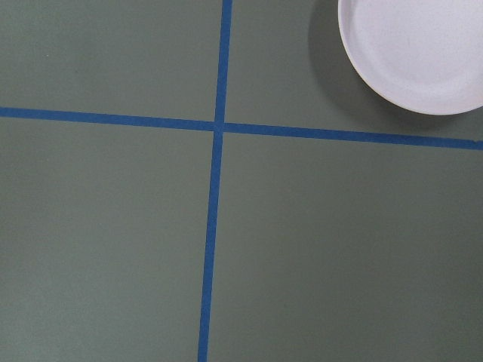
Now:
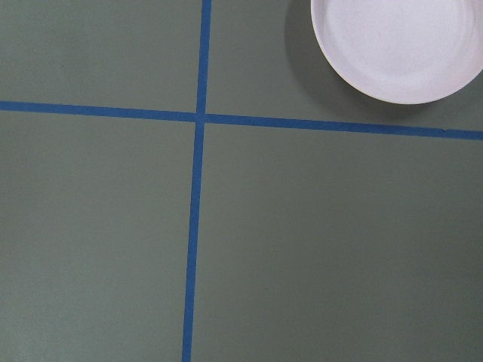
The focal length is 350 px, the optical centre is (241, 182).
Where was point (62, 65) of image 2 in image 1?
[75, 71]
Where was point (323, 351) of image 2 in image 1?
out of view
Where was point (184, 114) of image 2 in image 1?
[202, 123]
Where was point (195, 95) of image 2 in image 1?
[214, 103]
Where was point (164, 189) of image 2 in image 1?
[180, 201]
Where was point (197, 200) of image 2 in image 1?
[214, 212]
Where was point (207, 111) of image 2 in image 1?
[225, 120]
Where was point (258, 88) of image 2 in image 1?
[279, 96]
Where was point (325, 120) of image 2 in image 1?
[349, 130]
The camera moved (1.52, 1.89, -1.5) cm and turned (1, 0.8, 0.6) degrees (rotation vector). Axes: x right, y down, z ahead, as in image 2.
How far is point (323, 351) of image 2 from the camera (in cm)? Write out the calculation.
In image 1: out of view, so can't triangulate
Estimated depth ≈ 39.0 cm
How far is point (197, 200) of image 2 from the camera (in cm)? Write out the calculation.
In image 1: (214, 212)
Lens distortion: small
Corrected for the turn = (214, 212) rotated by (-1, -0.8, -0.6) degrees = (209, 219)
Parallax in y = 219 - 200 = 19 px
Pixels from centre = 219 - 182 = 37 px
Depth = (focal length * move down - pixels from centre * move ahead) / parallax = (350 * 1.89 - 37 * (-1.5)) / 19 = (661.5 - (-55.5)) / 19 = 717 / 19 = 37.7 cm
